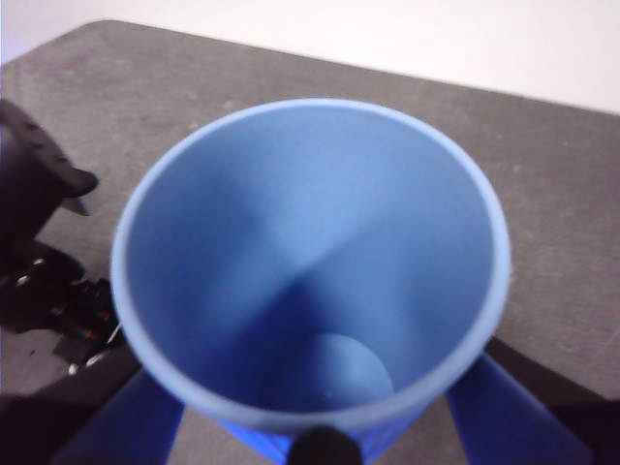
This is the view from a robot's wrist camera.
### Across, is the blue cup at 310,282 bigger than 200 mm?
No.

